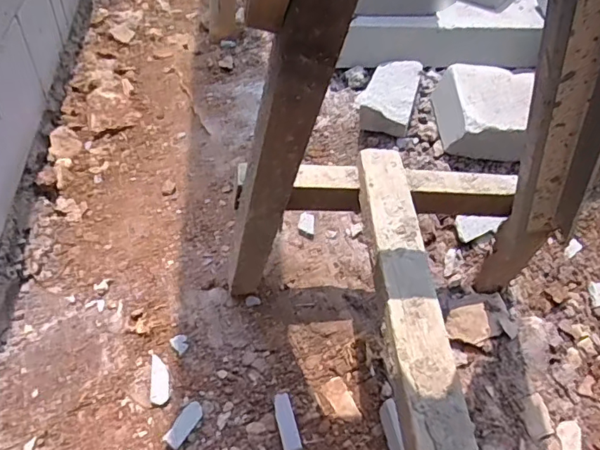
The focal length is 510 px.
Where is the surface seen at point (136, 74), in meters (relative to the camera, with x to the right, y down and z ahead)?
(-0.436, -0.404, 1.383)

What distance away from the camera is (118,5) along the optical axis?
1.625 m

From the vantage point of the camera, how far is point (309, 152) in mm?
1100

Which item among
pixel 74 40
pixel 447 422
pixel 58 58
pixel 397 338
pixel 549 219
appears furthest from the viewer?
pixel 74 40

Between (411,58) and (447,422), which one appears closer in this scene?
(447,422)

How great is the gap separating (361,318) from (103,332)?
43.4cm

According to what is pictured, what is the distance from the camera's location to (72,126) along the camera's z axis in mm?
1172

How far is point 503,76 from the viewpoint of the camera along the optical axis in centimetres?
102.5

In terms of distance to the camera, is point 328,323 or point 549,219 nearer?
point 549,219

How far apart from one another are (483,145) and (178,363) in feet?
2.303

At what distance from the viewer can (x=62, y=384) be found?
80.0cm

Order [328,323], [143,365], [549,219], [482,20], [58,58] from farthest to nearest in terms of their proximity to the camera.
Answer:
[58,58] → [482,20] → [328,323] → [143,365] → [549,219]

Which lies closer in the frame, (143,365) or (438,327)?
(438,327)

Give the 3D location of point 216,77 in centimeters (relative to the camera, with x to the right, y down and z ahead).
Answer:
(-21.2, -37.5, 130.5)

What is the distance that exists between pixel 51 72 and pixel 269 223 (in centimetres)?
84.8

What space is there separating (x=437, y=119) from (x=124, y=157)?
2.247ft

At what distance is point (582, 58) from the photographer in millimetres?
457

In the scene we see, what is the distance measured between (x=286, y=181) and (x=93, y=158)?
2.225ft

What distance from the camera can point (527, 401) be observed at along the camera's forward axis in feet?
2.768

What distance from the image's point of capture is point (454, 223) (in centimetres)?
98.6

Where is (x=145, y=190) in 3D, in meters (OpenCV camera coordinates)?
(-0.319, -0.072, 1.065)

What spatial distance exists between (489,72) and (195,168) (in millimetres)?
643

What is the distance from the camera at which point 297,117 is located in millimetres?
508
